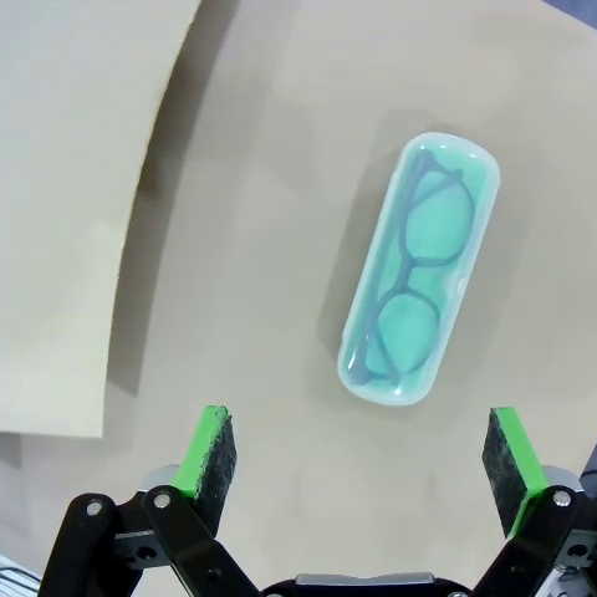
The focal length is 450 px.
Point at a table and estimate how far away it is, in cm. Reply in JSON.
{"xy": [244, 372], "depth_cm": 30.0}
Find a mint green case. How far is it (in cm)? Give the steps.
Position in the image: (421, 268)
Opposite edges: (374, 402), (459, 136)
Span in the image = √((459 − 374)² + (402 − 136)²) = 279 px
True span ≈ 17.1 cm
Depth = focal length × true span / span in the image = 450 × 17.1 / 279 = 27.6 cm
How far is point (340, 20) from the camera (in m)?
0.254
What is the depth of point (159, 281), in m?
0.297
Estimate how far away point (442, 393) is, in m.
0.287
